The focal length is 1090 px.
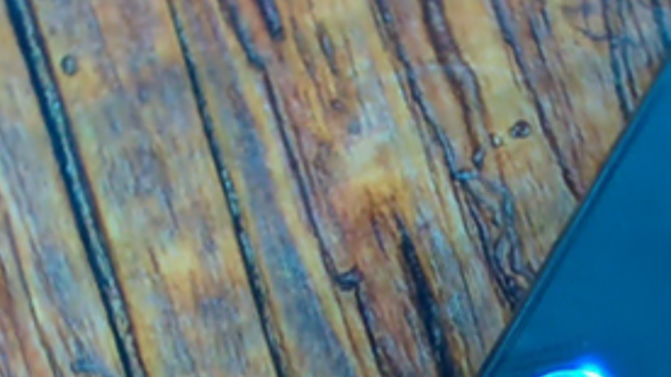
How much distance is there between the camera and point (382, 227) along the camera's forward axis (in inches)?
13.95

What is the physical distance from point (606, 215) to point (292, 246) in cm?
10.7

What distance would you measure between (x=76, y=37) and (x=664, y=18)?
0.603 feet

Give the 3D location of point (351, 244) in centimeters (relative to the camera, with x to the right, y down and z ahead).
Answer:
(0.5, 1.8, 35.5)

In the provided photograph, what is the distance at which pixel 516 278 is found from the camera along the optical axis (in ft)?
1.157

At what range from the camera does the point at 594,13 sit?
1.127ft

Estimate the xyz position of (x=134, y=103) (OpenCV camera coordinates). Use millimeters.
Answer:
(-61, -26, 355)

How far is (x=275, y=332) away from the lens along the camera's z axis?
14.14 inches

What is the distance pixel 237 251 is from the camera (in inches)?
14.08

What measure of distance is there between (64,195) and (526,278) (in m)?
0.146

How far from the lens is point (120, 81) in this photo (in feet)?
1.164

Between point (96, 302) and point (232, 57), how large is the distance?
88mm

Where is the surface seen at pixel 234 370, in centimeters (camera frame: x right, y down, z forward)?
(-3.2, 5.8, 36.1)

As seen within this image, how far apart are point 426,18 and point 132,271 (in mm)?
122

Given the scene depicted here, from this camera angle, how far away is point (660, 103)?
29.3cm

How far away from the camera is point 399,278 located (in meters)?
0.355

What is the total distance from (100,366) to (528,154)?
150mm

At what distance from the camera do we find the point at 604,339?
0.297m
